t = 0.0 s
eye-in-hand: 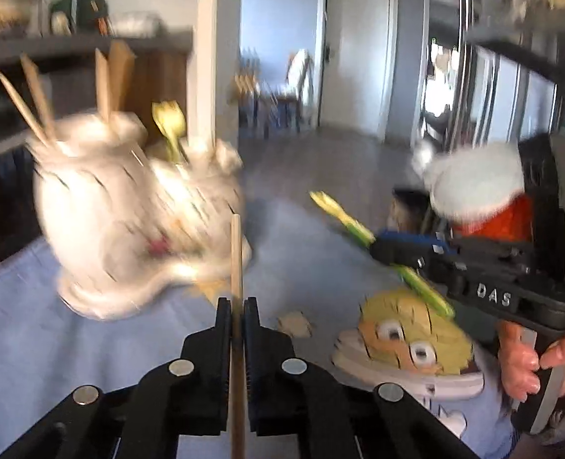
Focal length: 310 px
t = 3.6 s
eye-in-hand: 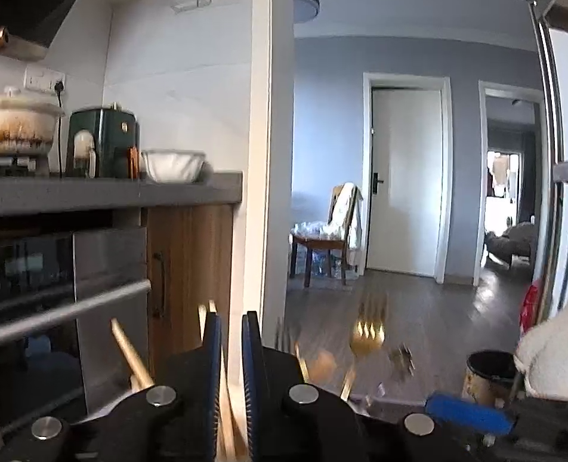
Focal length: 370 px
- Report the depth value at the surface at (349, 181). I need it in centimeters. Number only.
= 371
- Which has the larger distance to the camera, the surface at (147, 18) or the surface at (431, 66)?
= surface at (431, 66)
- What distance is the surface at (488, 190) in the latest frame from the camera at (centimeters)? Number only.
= 380
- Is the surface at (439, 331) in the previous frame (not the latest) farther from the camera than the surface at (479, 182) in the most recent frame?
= no
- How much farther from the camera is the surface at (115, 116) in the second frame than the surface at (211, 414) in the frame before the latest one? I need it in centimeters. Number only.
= 99
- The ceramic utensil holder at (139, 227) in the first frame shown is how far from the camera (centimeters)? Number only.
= 20
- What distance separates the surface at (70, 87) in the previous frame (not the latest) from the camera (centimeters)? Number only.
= 49
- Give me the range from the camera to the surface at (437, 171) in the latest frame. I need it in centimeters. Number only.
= 363
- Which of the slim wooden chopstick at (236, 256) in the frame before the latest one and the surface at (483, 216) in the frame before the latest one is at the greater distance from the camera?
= surface at (483, 216) in the frame before the latest one
